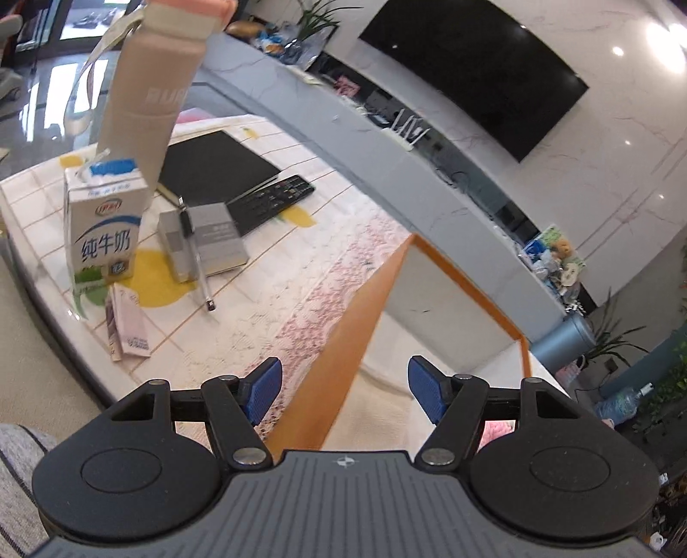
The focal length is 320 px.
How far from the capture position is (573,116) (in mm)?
1252

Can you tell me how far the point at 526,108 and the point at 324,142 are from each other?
1.138m

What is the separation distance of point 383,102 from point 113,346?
188.5 cm

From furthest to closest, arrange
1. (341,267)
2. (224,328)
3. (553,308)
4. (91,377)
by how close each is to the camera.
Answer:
(553,308)
(341,267)
(224,328)
(91,377)

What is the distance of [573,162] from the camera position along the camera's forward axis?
4.527 ft

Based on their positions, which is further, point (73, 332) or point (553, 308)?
point (553, 308)

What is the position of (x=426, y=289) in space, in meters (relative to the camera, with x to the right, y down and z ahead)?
(0.097, 0.003, 0.374)

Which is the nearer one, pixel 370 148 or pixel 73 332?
pixel 73 332

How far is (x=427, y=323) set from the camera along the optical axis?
1.301 ft

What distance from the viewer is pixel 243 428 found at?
0.226ft

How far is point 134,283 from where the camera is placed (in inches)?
9.26

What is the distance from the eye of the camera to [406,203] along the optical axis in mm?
1674

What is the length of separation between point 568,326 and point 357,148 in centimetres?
155.4

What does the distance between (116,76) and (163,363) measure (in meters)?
0.233

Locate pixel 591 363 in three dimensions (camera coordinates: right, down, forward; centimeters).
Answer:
(189.7, 59.0, 188.1)

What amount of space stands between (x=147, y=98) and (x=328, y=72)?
189.1cm

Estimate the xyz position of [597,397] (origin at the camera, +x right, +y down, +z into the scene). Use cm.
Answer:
(209.0, 91.3, 192.6)

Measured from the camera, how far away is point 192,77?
199mm

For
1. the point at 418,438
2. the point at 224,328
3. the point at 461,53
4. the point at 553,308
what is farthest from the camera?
the point at 553,308

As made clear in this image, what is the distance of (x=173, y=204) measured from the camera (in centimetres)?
30.9

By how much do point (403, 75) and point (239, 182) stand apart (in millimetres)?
1626

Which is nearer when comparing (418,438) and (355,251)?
(418,438)

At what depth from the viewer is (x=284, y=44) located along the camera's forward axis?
1.502m
